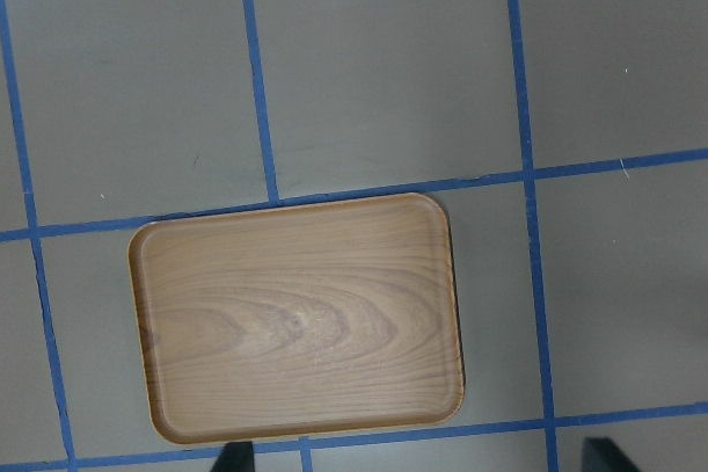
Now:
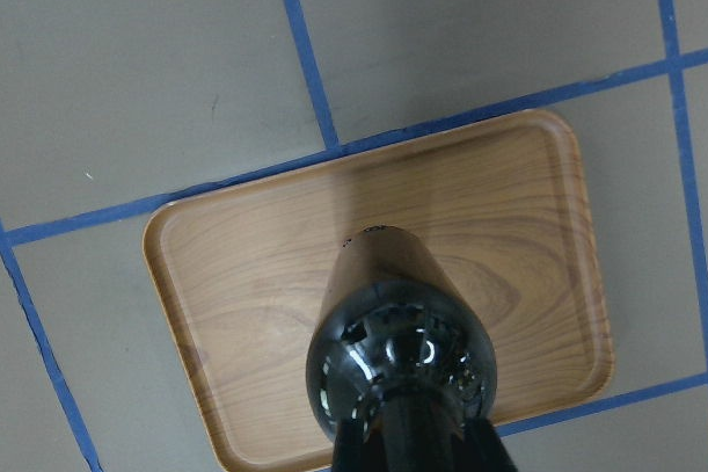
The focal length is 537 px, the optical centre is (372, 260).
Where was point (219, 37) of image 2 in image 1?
[206, 115]
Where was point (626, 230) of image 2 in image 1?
[484, 293]
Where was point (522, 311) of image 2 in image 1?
[398, 343]
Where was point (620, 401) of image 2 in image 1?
[472, 431]
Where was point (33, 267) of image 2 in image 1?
[50, 254]
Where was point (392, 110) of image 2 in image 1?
[318, 180]
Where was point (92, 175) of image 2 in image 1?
[104, 196]
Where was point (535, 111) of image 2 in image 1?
[419, 195]
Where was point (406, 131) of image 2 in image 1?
[326, 196]
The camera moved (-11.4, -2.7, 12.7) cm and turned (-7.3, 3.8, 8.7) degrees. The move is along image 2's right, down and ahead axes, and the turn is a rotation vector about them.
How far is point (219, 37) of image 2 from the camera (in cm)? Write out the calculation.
Match in image 1: (206, 115)
Lens distortion: small
Corrected for the turn = (206, 115) rotated by (7.3, -3.8, -8.7) degrees = (131, 66)
Parallax in x = 131 - 219 = -88 px
Pixels from centre = 131 - 372 = -241 px
Depth = (focal length * move right - pixels from centre * move ahead) / parallax = (537 * (-11.4) - (-241) * 12.7) / (-88) = (-6121.8 - (-3060.7)) / (-88) = -3061.1 / (-88) = 34.8 cm
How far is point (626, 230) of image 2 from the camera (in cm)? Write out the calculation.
Match in image 1: (484, 293)
Lens distortion: small
Corrected for the turn = (484, 293) rotated by (7.3, -3.8, -8.7) degrees = (446, 210)
Parallax in x = 446 - 626 = -180 px
Pixels from centre = 446 - 372 = 74 px
Depth = (focal length * move right - pixels from centre * move ahead) / parallax = (537 * (-11.4) - 74 * 12.7) / (-180) = (-6121.8 - 939.8) / (-180) = -7061.6 / (-180) = 39.2 cm
